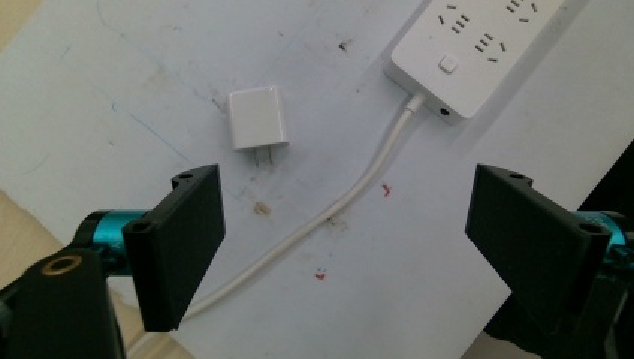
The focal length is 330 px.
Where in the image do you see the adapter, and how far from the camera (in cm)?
(256, 117), 27.1 cm

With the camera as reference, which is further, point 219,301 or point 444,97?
point 219,301

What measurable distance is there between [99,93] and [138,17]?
0.079 m

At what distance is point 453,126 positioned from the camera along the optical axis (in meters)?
0.292

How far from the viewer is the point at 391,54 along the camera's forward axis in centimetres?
29.4

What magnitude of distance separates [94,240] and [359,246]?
0.237 metres

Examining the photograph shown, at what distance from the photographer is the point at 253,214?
0.961 feet

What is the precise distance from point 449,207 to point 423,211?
23mm

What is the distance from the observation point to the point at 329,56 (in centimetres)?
29.5

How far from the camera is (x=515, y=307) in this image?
289 millimetres

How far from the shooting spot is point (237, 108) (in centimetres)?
27.2

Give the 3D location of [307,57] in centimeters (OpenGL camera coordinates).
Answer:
(-0.9, 11.1, -29.5)

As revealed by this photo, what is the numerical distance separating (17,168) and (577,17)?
0.531 metres

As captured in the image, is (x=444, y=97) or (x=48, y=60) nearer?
(x=444, y=97)

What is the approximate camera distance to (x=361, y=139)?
0.293m

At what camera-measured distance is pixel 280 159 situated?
11.56 inches

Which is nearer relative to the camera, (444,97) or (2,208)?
(444,97)

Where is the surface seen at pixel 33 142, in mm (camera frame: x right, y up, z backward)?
(-261, 34, -297)
